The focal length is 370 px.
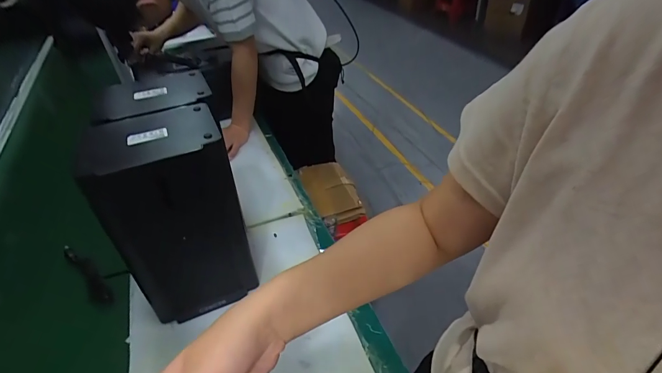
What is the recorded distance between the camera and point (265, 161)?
1.033 m

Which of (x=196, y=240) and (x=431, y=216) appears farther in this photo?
(x=196, y=240)

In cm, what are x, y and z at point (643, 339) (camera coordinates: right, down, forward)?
(16.4, 8.0, 19.2)

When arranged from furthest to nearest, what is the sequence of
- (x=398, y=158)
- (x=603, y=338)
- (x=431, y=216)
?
(x=398, y=158) > (x=431, y=216) > (x=603, y=338)

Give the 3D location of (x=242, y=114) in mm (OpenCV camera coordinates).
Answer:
(-279, -228, 1157)

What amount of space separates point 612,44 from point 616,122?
1.60 inches

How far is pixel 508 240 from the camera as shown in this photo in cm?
26.7

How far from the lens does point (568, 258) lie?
0.701 feet

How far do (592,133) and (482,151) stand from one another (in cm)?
8.0

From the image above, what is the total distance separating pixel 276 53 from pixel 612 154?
1086 millimetres

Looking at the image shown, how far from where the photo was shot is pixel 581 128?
0.672 feet

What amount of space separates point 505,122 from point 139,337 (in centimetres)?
70.0

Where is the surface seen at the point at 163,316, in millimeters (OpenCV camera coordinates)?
(-303, 234, 661)

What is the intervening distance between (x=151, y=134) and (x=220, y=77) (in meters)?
0.772

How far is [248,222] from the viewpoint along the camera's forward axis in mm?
870

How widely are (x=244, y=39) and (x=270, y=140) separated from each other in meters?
0.313

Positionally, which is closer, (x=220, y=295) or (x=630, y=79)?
(x=630, y=79)

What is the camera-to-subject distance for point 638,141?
186 millimetres

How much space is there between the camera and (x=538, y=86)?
22.5cm

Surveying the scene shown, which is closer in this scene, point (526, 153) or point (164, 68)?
point (526, 153)

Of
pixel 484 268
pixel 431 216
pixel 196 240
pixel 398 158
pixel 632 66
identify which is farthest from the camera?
pixel 398 158

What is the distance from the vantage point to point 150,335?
0.670 meters

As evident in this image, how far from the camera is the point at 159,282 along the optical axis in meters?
0.600
